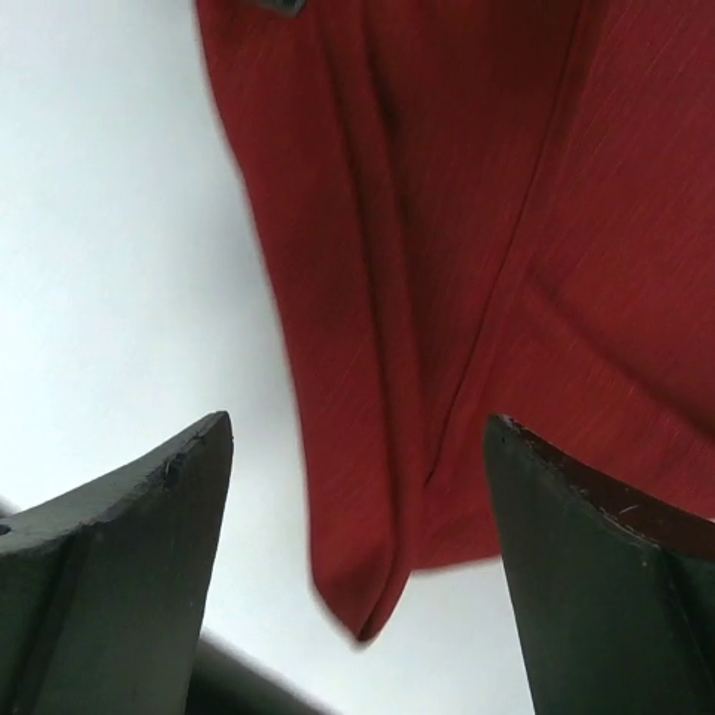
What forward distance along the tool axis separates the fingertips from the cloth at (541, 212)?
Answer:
Still 7.9 cm.
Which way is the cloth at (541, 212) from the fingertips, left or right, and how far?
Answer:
6.1 cm to the right, approximately.
